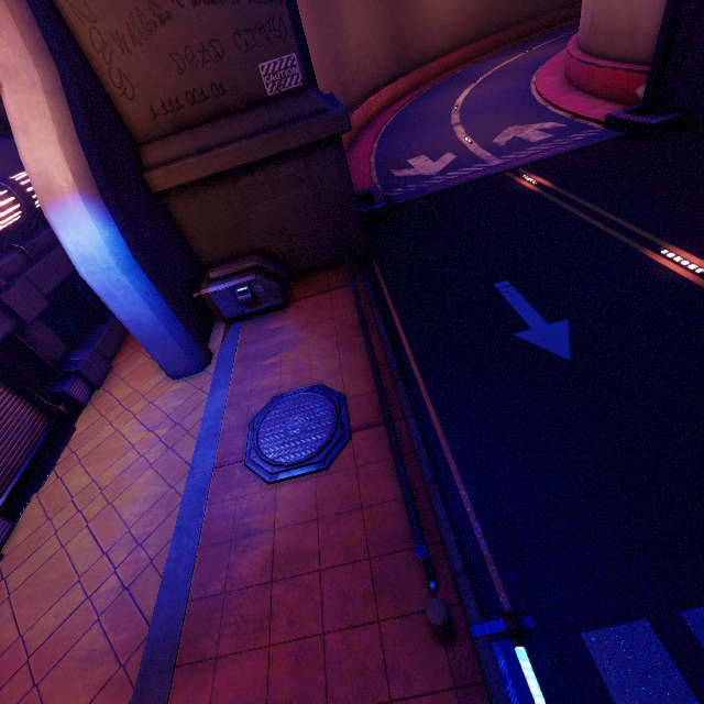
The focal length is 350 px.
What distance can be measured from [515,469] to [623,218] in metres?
8.33

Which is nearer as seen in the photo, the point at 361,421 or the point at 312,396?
the point at 361,421

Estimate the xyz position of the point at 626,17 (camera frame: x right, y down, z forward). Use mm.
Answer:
(11939, -14571, 15312)

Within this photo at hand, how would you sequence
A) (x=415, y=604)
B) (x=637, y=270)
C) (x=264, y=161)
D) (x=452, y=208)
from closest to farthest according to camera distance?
(x=415, y=604), (x=637, y=270), (x=264, y=161), (x=452, y=208)

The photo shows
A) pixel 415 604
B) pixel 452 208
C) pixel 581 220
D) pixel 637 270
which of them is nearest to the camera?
pixel 415 604

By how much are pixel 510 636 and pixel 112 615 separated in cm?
539

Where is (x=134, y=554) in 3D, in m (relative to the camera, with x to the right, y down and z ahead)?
(-3.51, 3.28, 5.69)

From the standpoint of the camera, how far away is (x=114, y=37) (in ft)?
25.0

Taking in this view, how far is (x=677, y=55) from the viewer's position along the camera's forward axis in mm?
12688

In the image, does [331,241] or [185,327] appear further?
[331,241]

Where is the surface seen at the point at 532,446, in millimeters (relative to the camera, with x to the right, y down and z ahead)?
(2861, 1487, 5566)

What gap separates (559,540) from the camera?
457 centimetres

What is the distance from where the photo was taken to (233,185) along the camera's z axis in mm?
9375

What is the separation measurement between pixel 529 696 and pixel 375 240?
11450mm

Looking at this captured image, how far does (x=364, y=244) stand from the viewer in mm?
10906

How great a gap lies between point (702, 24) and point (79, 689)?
22056mm

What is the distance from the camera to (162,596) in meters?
5.09

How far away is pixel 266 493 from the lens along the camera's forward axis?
5910 millimetres

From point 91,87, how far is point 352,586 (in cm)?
1092

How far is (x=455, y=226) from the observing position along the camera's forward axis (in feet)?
37.9

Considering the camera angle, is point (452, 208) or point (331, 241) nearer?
point (331, 241)

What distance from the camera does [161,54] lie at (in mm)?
7883

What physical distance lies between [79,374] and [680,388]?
1274cm
